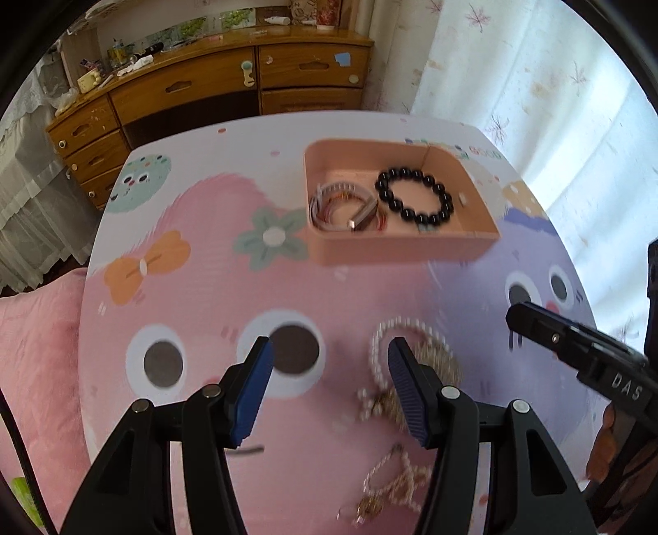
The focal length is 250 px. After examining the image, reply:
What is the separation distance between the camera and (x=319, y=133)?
312 mm

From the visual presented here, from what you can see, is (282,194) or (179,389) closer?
(179,389)

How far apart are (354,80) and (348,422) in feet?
2.861

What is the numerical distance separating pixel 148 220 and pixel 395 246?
0.263 m

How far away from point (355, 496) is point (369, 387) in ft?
0.303

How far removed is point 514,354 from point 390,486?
17.1cm

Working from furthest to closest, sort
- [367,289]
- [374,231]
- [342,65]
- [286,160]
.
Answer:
[342,65], [286,160], [374,231], [367,289]

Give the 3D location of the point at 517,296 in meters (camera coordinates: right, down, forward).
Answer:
(0.213, 0.019, 0.225)

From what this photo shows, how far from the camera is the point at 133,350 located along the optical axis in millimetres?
170

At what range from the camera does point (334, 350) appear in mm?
190

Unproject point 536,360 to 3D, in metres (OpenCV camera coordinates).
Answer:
(0.225, 0.088, 0.193)

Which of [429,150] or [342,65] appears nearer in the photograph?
[429,150]

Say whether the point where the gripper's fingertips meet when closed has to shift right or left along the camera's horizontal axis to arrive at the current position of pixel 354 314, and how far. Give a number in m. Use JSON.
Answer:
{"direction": "right", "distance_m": 0.022}

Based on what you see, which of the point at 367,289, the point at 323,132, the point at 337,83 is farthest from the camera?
the point at 337,83

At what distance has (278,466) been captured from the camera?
0.146m

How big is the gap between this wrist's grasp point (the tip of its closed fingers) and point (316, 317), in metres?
0.071

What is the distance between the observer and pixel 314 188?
241mm

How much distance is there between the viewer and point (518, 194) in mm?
309

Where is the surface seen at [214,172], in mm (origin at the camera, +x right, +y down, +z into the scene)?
(-138, -129, 266)

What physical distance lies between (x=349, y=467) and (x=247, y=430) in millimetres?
122

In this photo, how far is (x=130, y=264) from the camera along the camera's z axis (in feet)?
0.673

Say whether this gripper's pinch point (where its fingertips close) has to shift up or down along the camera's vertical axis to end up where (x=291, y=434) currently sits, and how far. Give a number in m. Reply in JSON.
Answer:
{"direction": "down", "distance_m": 0.078}

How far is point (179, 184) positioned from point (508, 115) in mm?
553

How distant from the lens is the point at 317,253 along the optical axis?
0.205m

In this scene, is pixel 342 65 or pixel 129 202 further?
pixel 342 65

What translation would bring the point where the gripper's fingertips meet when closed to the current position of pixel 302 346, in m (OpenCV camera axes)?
(-0.019, 0.017, 0.059)

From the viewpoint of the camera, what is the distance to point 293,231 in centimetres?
23.4
